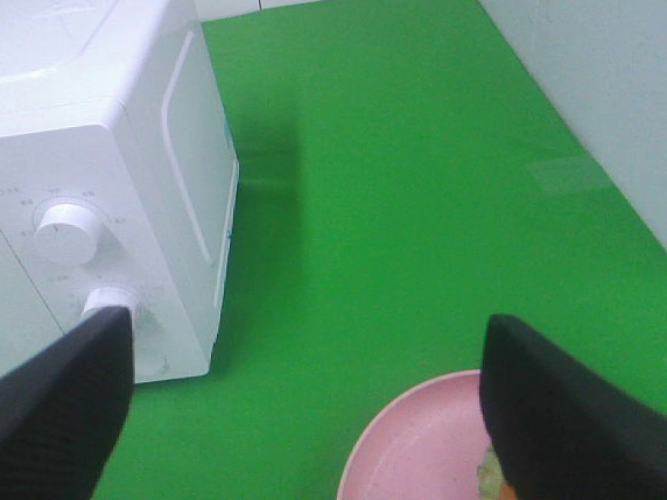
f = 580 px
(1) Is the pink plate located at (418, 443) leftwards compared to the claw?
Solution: nope
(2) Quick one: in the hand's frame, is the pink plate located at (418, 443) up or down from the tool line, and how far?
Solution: down 206 millimetres
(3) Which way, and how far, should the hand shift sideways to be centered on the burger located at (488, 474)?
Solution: right 103 millimetres
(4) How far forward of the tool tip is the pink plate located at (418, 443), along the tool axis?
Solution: 204 millimetres
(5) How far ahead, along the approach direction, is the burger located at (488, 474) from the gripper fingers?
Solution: 172 millimetres
